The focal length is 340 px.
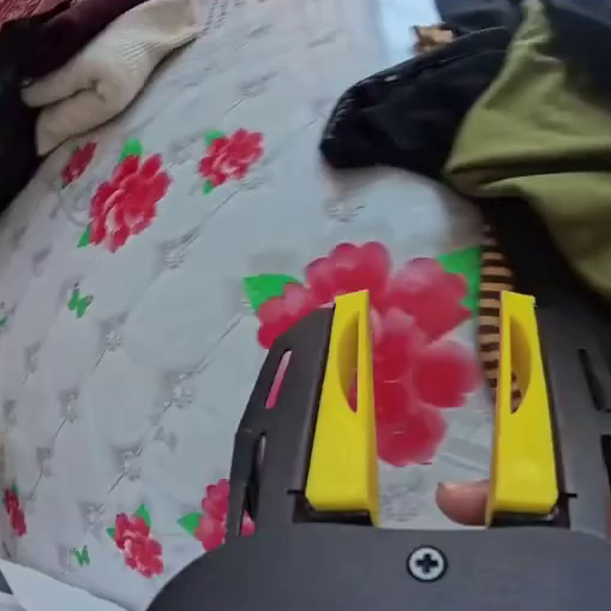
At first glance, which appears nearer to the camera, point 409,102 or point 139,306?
point 409,102

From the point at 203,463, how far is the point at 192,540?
0.083 meters

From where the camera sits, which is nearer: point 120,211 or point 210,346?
point 210,346

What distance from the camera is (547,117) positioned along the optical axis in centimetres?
18.7

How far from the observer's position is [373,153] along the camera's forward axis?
0.906 ft

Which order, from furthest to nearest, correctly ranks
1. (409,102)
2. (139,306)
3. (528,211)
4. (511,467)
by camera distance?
(139,306), (409,102), (528,211), (511,467)

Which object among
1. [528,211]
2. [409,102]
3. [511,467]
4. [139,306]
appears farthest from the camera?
[139,306]

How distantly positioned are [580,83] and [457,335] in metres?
0.240

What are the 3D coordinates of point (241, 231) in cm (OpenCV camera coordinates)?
(-6.0, -6.7, 31.4)

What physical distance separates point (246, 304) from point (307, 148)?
158mm

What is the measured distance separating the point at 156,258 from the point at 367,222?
216mm

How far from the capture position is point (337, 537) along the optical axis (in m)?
0.049

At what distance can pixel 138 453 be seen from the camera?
0.307 metres

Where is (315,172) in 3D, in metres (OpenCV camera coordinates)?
(0.005, -0.123, 0.304)

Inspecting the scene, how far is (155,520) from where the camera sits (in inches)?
11.48

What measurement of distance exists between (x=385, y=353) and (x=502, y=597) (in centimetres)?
22.1

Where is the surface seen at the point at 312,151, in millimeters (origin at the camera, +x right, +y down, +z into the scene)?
(1, -146, 311)

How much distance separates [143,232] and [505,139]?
14.05 inches

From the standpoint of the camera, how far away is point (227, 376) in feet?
0.945

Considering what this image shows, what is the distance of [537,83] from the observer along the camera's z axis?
197 millimetres

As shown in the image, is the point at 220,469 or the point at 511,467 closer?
the point at 511,467

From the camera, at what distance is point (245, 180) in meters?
0.326

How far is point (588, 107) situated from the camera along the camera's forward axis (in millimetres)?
171
